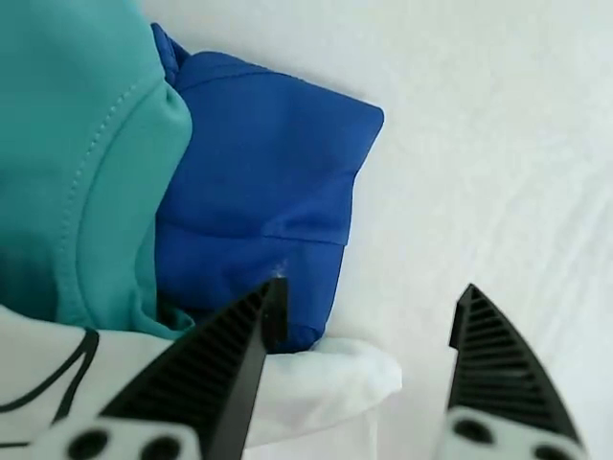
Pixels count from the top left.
In this picture, how far from the camera is the spot at <392, 201> (mm)? Answer in a sentence.

The distance between the camera and the spot at <392, 201> comes out to 187 millimeters.

Is the table at <498, 144> at a shallower depth than the teal shirt at <78, 144>?

no

Is the blue shirt at <260, 192> nearer to the camera than the spot at <60, 169>, or the other way round? Answer in a sentence.

When the spot at <60, 169> and the blue shirt at <260, 192> are compared by distance to the camera, the closer is the spot at <60, 169>.

Not the pixel distance, the real one: how far is the table at <498, 144> from the blue shirt at <260, 192> (mm)? Answer in a sentence.

A straight line from the table at <498, 144> to the blue shirt at <260, 192> would be 99 millimeters long.

From this vantage point, how far off is the spot at <180, 345> (mm)? Answer in a sentence.

From the viewpoint of this photo, the spot at <180, 345> is 99 millimeters away.

From the camera's viewpoint, is the spot at <85, 434> closer in than the spot at <70, 85>?

yes

What is the depth value of the spot at <568, 364> (mm)? Answer in a sentence.

The distance from the camera to the spot at <568, 364> is 201 millimeters.

